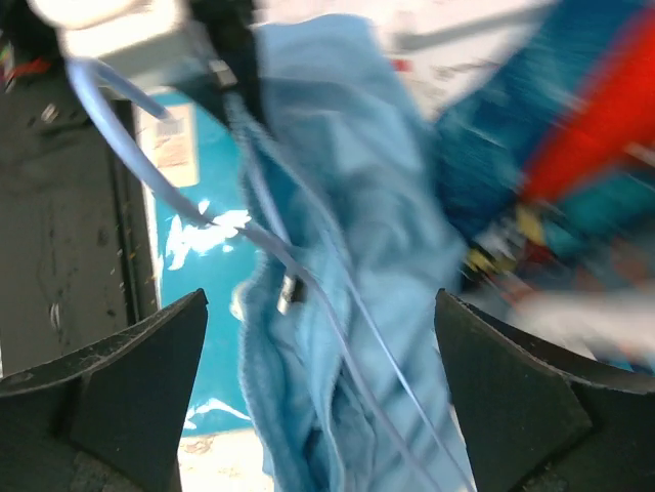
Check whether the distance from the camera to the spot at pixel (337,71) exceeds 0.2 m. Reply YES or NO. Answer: YES.
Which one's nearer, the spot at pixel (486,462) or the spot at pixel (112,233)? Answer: The spot at pixel (486,462).
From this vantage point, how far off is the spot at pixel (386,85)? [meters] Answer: Around 0.354 m.
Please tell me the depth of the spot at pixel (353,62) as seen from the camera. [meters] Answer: Around 0.358 m.
